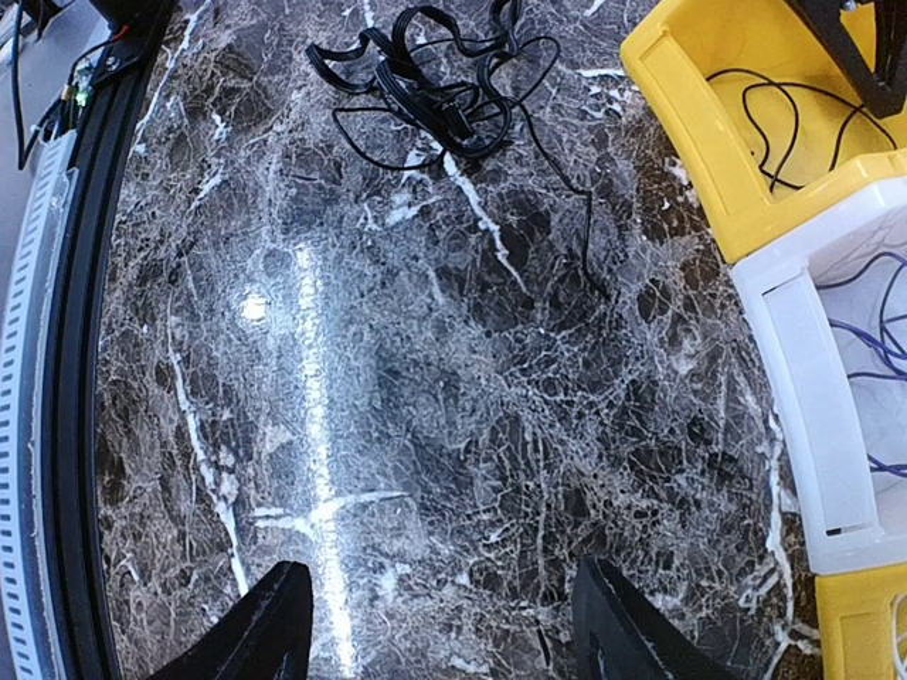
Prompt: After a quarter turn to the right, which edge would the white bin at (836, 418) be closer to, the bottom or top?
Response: bottom

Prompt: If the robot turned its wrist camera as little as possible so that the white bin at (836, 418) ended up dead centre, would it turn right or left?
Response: right

